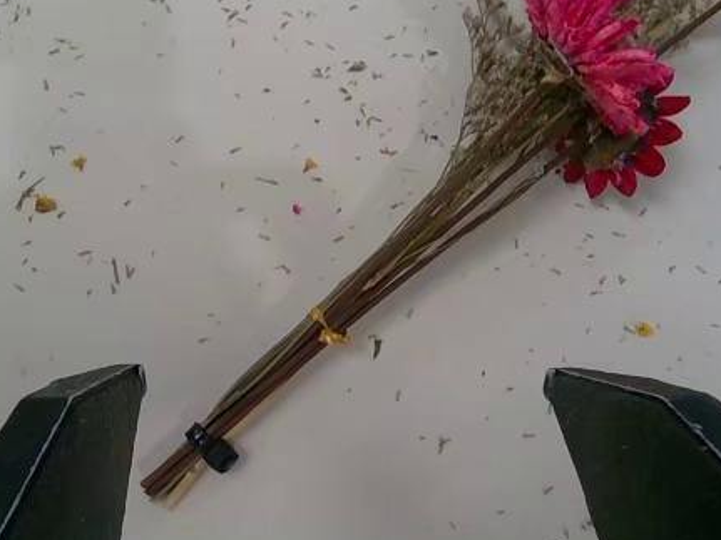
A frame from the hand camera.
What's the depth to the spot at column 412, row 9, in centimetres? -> ~27.0 cm
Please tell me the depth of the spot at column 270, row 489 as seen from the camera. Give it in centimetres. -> ~18.6 cm
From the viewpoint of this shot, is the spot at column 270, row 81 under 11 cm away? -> no
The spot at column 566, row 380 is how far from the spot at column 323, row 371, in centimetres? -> ~10.8 cm
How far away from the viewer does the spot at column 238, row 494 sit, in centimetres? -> ~18.4 cm
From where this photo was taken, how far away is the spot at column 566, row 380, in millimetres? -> ~106 mm
